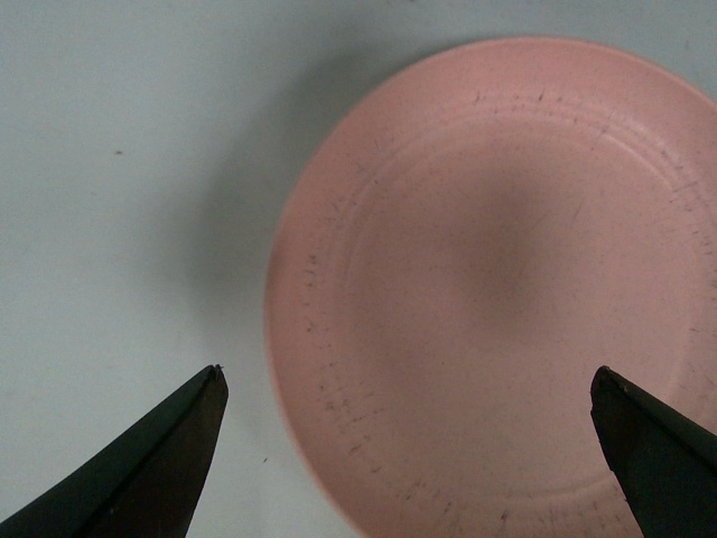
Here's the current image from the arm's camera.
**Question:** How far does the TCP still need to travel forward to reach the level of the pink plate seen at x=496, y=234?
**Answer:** 102mm

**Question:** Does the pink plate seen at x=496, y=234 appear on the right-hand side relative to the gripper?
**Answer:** yes

